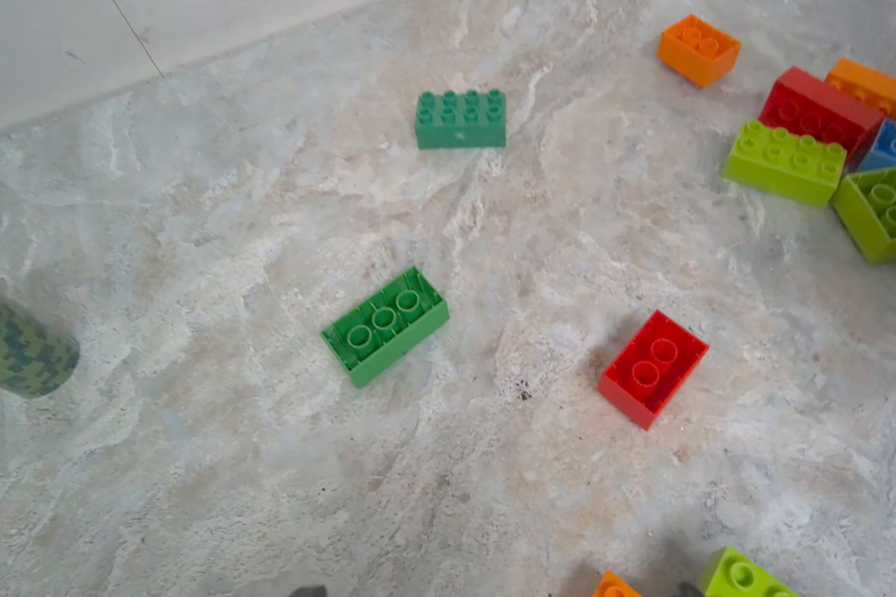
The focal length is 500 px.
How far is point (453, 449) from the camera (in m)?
0.255
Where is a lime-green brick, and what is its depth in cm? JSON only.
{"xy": [891, 223], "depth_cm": 27.7}
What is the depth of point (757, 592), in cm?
18.4
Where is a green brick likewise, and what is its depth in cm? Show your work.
Position in the image: (374, 335)
Endpoints: (341, 361), (434, 289)
Apparent size = sqrt((434 - 341)**2 + (361 - 289)**2) = 118 px
Actual size ~ 6.3 cm
Distance from the camera = focal length * actual size / apparent size = 500 * 6.3 / 118 = 26.7 cm
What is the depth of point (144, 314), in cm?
30.8
